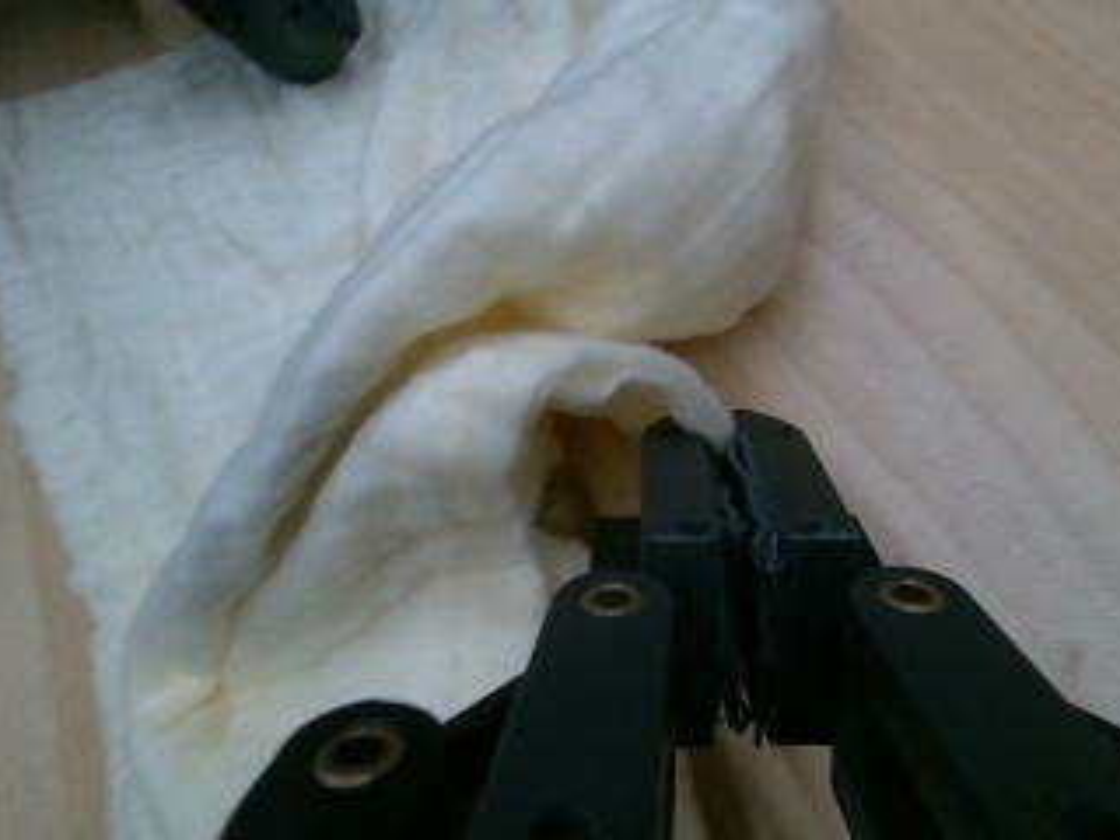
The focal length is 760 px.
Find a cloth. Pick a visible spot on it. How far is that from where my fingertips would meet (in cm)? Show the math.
Where the fingertips would meet: at (713, 464), depth ≈ 11.2 cm
Cloth: at (565, 166), depth ≈ 9.2 cm
Forward = object depth − fingertip depth = 9.2 − 11.2 = -2.0 cm
Right of the fingertips ≈ -1.9 cm
Down from the fingertips ≈ -3.7 cm
Straight-line distance = √(forward² + right² + down²) = √((-2.0)² + (-1.9)² + (-3.7)²) = 4.6 cm
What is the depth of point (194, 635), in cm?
9.4
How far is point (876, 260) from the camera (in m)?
0.136
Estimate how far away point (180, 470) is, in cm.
13.7
